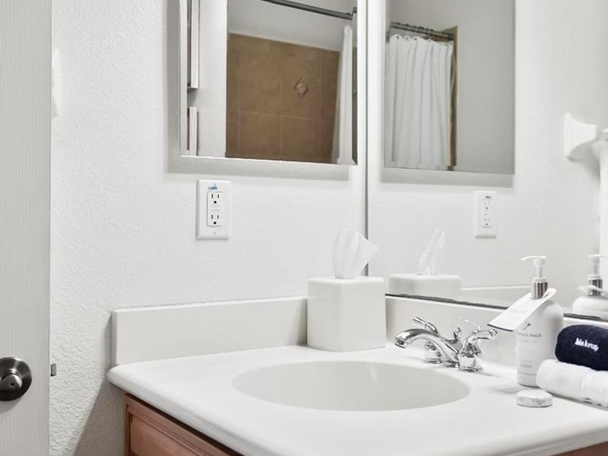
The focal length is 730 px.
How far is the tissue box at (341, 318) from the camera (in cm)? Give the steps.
Edges: (306, 314), (386, 314)
Physical size ≈ 16.4 cm
Size in the image = 386 − 306 = 80 px
Distance from the camera = focal length × physical size / size in the image = 730 × 16.4 / 80 = 149.6 cm
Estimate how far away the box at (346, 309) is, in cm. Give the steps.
Edges: (306, 314), (386, 314)
Physical size ≈ 16.5 cm
Size in the image = 386 − 306 = 80 px
Distance from the camera = focal length × physical size / size in the image = 730 × 16.5 / 80 = 150.6 cm
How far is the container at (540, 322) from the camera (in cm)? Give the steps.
Edges: (543, 256), (530, 387)
Physical size ≈ 20.8 cm
Size in the image = √((543 − 530)² + (387 − 256)²) = 132 px
Distance from the camera = focal length × physical size / size in the image = 730 × 20.8 / 132 = 115.0 cm
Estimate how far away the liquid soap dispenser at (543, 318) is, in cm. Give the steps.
Edges: (544, 258), (532, 387)
Physical size ≈ 20.6 cm
Size in the image = √((544 − 532)² + (387 − 258)²) = 130 px
Distance from the camera = focal length × physical size / size in the image = 730 × 20.6 / 130 = 115.7 cm
